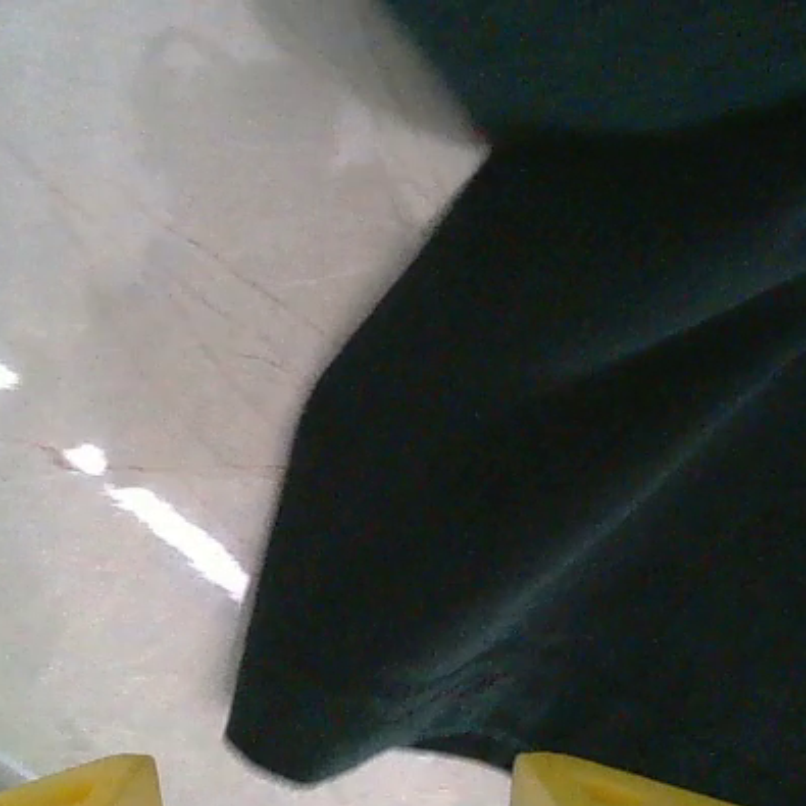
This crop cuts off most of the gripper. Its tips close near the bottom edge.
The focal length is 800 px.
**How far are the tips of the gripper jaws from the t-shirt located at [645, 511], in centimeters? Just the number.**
9.1

